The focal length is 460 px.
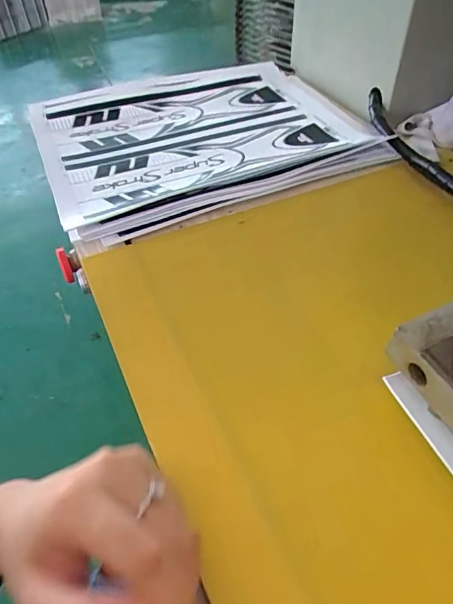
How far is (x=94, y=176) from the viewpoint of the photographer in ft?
1.470

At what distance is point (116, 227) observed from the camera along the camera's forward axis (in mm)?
400

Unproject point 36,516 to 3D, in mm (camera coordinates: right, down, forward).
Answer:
(-82, 93, 201)

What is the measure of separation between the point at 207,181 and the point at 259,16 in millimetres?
1894

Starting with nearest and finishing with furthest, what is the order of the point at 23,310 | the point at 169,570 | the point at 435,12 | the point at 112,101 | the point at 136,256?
the point at 169,570, the point at 136,256, the point at 435,12, the point at 112,101, the point at 23,310

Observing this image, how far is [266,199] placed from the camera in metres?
0.439

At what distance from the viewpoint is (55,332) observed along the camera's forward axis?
4.578ft

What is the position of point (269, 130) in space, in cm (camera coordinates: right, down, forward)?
(4.7, -18.7, 50.6)

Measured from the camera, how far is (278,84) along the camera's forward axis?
0.568 m

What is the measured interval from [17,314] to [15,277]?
0.164 m

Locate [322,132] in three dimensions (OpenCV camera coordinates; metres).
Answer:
(0.106, -0.188, 0.517)

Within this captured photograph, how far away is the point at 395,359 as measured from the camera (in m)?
0.255

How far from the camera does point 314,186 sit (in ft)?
1.496

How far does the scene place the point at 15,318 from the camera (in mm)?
1433

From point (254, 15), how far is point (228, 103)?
169.8cm

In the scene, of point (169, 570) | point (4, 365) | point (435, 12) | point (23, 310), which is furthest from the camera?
point (23, 310)

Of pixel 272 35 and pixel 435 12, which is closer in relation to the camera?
pixel 435 12

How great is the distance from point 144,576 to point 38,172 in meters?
2.037

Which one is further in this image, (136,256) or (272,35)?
(272,35)

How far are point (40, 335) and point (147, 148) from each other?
1062mm

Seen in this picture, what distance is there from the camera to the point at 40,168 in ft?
6.287

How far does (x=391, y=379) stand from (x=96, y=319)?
1.252 meters

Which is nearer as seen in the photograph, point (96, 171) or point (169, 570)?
point (169, 570)
